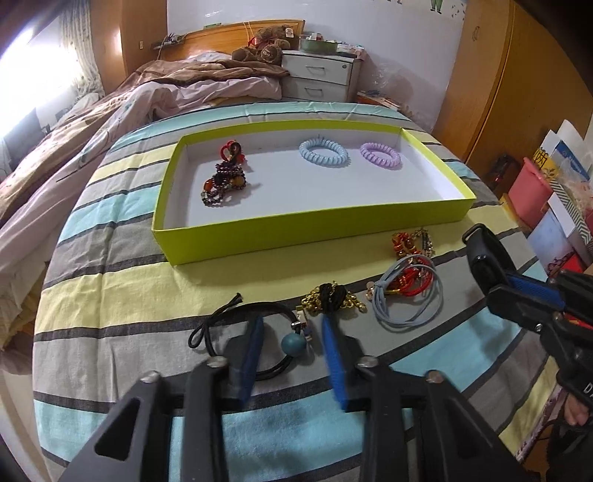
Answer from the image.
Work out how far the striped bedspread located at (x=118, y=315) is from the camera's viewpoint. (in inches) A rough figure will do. Estimated at 5 inches.
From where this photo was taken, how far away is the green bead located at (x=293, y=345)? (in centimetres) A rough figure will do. Somewhere near 11 centimetres.
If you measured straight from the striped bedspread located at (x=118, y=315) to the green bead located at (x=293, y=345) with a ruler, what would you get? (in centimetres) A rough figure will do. Somewhere around 12 centimetres.
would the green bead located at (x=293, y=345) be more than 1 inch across no
